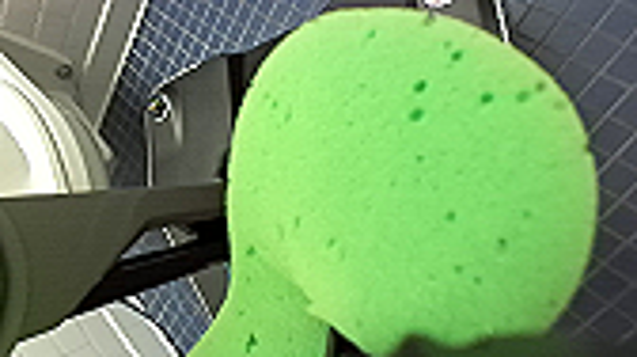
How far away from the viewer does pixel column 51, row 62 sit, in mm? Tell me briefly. The z-distance from the camera to pixel column 51, row 62 is 965 millimeters.
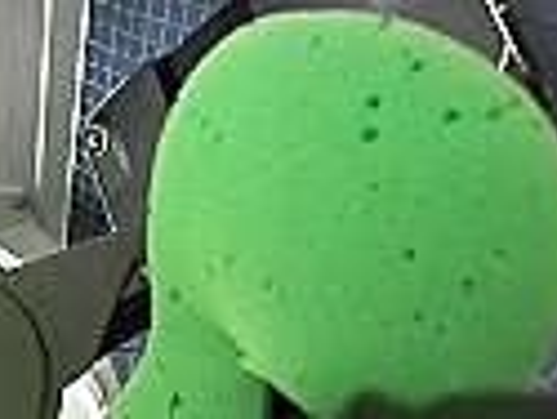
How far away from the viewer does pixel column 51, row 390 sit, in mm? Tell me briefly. The z-distance from the camera to pixel column 51, row 390 is 179 millimeters.
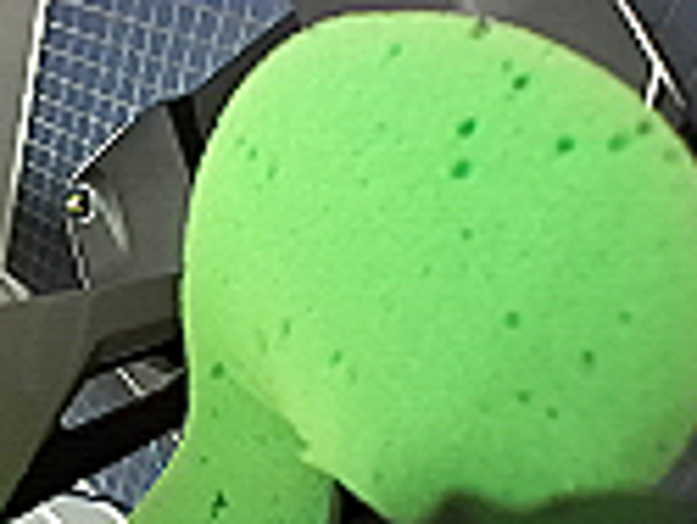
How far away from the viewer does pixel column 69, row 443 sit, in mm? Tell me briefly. The z-distance from the camera to pixel column 69, row 443 is 188 millimeters.
